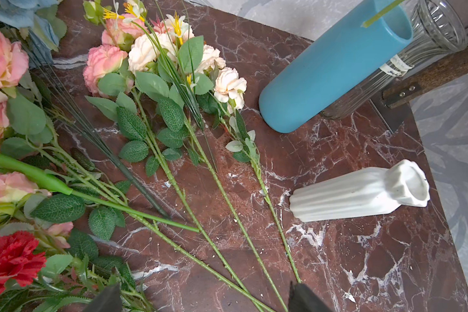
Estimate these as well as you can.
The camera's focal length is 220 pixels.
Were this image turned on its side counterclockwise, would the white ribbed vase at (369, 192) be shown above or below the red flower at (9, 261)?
above

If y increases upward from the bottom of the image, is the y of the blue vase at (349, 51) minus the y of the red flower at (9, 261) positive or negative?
positive

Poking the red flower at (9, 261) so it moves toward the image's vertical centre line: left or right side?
left

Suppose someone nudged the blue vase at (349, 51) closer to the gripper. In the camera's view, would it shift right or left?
left

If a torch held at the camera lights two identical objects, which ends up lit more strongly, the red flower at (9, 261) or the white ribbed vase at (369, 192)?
the red flower

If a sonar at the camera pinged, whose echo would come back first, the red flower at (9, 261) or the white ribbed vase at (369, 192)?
the red flower

